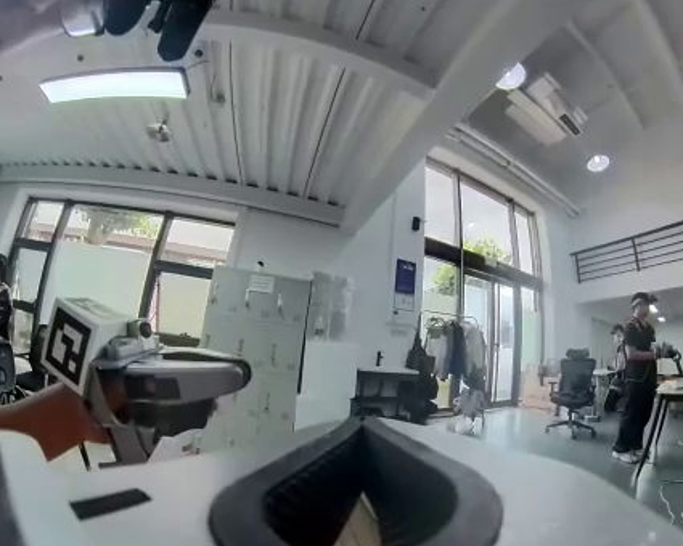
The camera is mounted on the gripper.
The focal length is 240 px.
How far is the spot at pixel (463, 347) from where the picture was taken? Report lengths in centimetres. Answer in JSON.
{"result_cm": 279.9}
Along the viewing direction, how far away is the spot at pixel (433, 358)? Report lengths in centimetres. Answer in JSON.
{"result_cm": 274.3}
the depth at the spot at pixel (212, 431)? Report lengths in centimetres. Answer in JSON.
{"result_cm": 176.4}
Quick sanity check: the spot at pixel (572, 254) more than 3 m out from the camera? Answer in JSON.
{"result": true}
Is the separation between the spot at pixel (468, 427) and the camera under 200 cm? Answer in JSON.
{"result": false}
